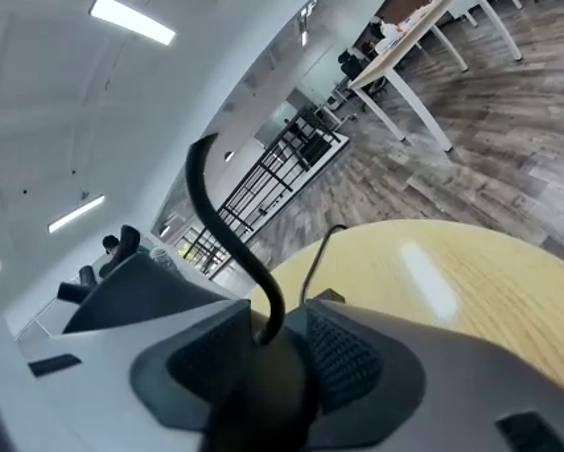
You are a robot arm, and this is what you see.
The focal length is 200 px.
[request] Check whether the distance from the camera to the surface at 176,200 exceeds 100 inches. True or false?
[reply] true
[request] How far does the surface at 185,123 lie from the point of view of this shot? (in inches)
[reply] 125.4 inches.
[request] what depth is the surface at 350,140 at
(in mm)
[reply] I'd say 3144 millimeters.
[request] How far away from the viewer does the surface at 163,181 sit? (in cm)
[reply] Roughly 383.3 centimeters from the viewpoint.
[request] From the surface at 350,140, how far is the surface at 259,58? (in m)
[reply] Roughly 2.084 meters.
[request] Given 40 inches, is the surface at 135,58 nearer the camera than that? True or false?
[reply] false
